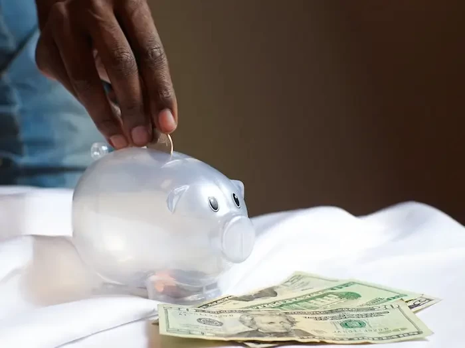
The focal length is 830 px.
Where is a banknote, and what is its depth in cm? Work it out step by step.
Position in the image: (295, 325)
Endpoints: (160, 323), (431, 333)
Apparent span = sqrt((431 - 160)^2 + (333 - 323)^2) = 271 px
Physical span: about 15.2 cm
Depth = focal length * physical span / apparent span = 830 * 15.2 / 271 = 46.6 cm
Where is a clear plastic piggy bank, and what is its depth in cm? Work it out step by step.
Position in the image: (160, 223)
Endpoints: (74, 197), (250, 251)
Apparent span = sqrt((250 - 74)^2 + (251 - 197)^2) = 184 px
Physical span: about 11.3 cm
Depth = focal length * physical span / apparent span = 830 * 11.3 / 184 = 51.0 cm
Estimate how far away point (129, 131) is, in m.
0.55
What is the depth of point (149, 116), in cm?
56.1
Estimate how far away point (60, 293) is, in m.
0.52
